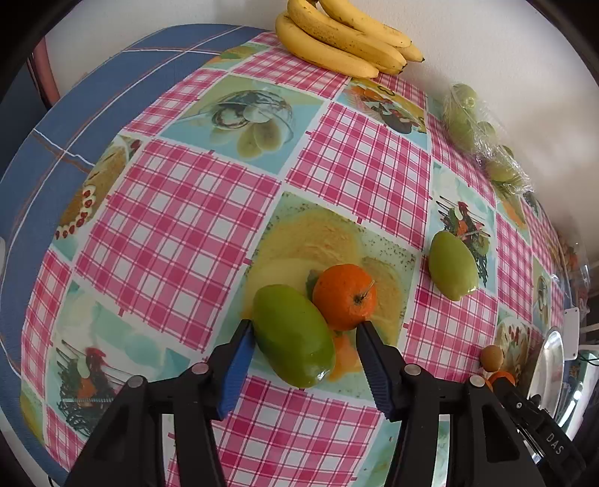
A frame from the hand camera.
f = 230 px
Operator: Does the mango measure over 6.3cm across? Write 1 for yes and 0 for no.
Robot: 0
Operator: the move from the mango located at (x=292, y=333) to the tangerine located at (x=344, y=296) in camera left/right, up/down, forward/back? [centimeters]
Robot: right: 2.6cm; up: 1.5cm; forward: 1.5cm
